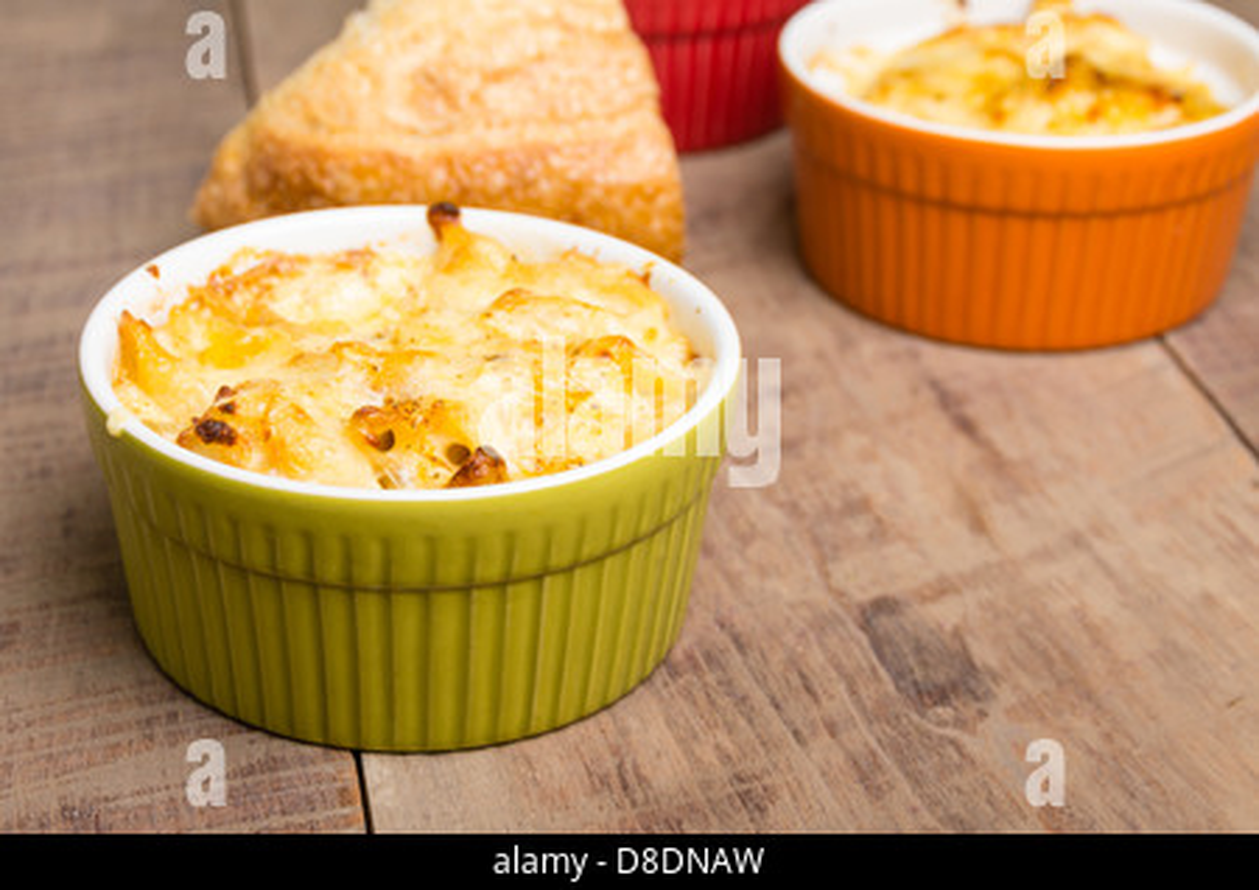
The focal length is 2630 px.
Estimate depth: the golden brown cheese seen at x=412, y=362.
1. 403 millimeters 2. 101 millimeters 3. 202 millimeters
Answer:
1
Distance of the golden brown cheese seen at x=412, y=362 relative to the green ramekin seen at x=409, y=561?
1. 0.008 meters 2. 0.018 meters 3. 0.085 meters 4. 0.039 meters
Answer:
4
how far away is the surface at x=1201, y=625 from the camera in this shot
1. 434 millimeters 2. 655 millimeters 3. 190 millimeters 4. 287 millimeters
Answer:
1
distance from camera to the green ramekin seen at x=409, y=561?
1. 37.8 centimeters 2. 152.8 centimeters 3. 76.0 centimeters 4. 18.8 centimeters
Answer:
1
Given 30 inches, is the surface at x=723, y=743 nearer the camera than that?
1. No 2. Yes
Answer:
2
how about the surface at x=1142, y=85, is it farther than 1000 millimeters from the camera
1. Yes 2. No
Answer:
2
